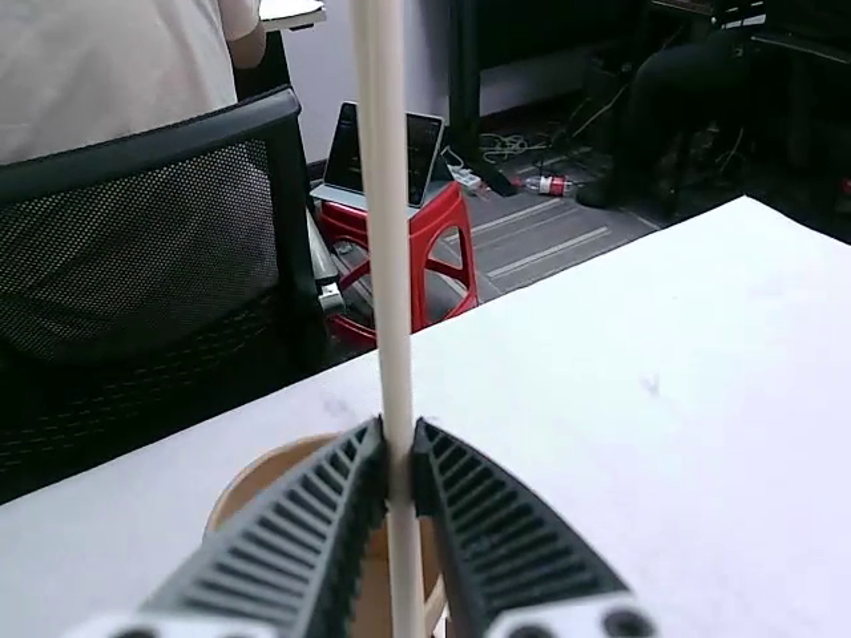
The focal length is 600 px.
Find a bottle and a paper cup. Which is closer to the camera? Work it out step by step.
Bottle: at (556, 186), depth ≈ 193.4 cm
Paper cup: at (243, 488), depth ≈ 19.6 cm
Compare the depths: 19.6 < 193.4
Closer: paper cup
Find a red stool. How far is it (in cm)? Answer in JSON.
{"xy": [444, 213], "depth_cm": 119.3}
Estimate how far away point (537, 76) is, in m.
2.25
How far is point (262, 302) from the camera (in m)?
0.68
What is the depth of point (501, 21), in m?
1.99
